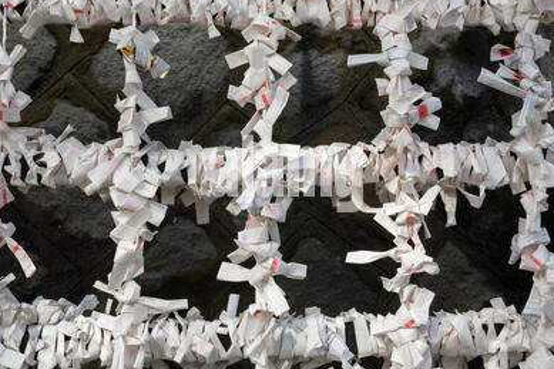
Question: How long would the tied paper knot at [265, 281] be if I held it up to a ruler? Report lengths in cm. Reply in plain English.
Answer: Judging from the image, the tied paper knot at [265, 281] is about 9.0 cm long.

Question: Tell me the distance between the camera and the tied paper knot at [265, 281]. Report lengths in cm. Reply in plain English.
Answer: Along the camera's viewing axis, the tied paper knot at [265, 281] is 98.0 cm out.

